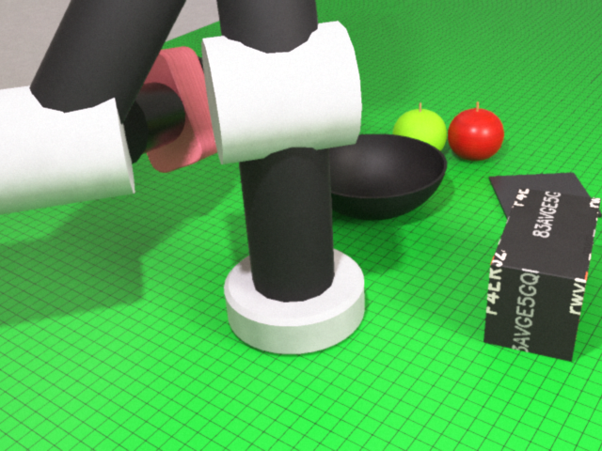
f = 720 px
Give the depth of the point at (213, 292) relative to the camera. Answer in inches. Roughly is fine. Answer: It's about 25 in away.
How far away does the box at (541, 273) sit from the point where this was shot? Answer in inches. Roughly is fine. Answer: Roughly 20 in from the viewpoint.
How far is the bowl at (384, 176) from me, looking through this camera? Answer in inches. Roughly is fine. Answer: It's roughly 31 in from the lens.
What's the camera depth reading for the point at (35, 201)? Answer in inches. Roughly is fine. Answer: That's 19 in.
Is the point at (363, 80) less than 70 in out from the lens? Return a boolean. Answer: True
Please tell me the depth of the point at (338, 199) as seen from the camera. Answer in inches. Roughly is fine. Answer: 27 in.
